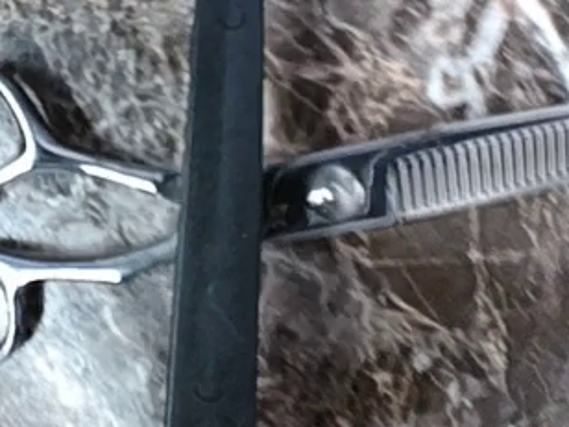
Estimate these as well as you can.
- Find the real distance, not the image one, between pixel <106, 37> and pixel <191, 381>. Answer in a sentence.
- A straight line from pixel <106, 37> to pixel <191, 381> would be 2.3 inches long.
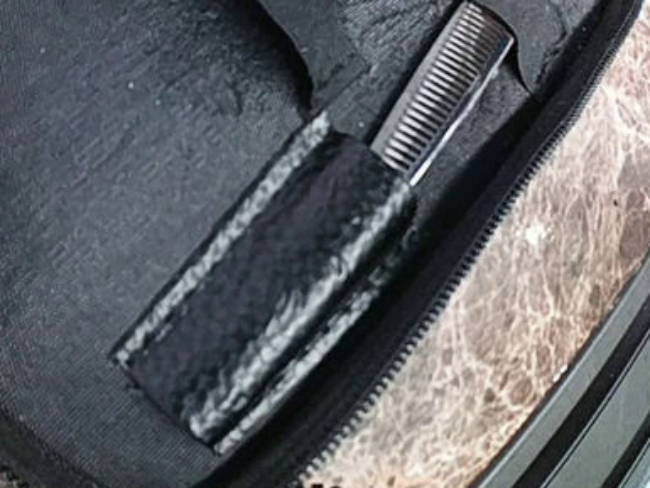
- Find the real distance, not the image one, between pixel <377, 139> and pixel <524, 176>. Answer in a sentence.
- A straight line from pixel <377, 139> to pixel <524, 176> would be 1.3 inches long.
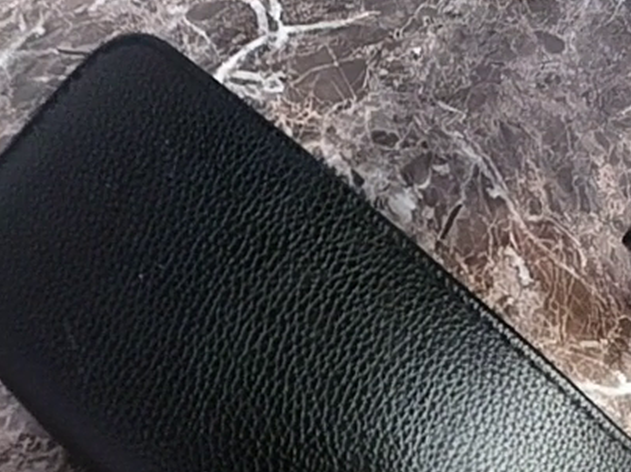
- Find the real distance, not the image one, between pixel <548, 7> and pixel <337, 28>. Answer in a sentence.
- A straight line from pixel <548, 7> to pixel <337, 28> would be 5.0 inches long.
